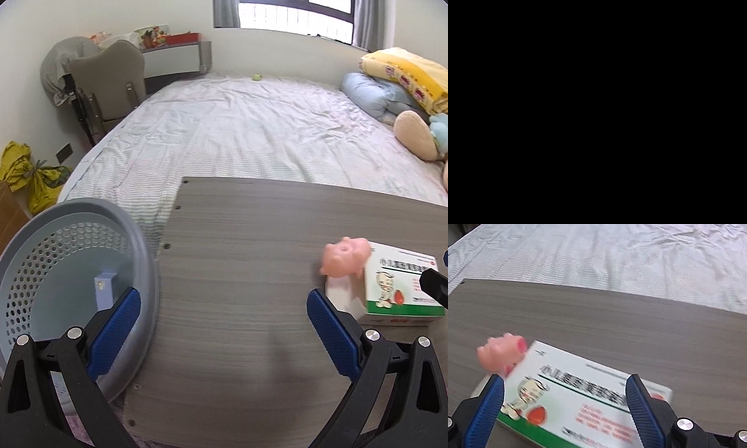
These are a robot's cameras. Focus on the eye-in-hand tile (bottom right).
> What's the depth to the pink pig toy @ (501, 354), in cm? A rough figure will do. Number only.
18
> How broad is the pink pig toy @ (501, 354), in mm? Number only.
42
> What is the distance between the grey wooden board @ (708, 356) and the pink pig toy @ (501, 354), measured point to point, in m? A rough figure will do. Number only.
0.20
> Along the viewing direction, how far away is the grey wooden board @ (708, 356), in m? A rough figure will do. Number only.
0.20
